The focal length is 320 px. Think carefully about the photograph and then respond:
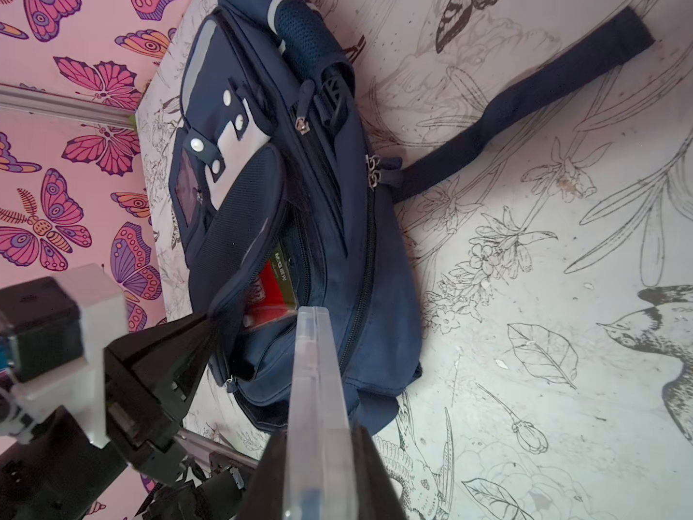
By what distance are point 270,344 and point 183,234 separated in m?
0.266

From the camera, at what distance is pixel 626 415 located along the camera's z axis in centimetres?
21.0

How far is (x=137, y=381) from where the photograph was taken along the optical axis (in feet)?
0.638

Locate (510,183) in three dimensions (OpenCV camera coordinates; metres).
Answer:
(0.113, -0.049, 0.240)

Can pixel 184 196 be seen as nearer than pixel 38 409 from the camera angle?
No

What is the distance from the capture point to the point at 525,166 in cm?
23.3

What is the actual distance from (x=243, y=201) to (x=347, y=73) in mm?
138

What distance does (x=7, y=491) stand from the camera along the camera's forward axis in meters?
0.157

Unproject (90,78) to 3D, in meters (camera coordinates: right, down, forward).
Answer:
(-0.553, -0.365, 0.657)

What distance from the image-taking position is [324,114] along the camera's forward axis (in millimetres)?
259

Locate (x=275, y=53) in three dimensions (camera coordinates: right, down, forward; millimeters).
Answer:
(-65, -172, 289)

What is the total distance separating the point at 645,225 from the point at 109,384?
0.327 m

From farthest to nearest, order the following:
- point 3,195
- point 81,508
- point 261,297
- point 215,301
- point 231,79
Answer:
1. point 3,195
2. point 231,79
3. point 261,297
4. point 215,301
5. point 81,508

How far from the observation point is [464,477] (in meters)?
0.279

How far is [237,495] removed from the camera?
500 millimetres

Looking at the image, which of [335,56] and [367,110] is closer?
[335,56]

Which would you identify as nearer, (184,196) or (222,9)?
(222,9)

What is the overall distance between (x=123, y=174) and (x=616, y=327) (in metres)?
0.944

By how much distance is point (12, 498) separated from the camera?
15.6cm

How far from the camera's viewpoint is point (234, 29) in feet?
1.028

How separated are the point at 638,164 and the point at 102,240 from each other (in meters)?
0.893

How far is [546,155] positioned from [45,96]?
942mm

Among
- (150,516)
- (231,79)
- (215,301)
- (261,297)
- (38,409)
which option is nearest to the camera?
(38,409)
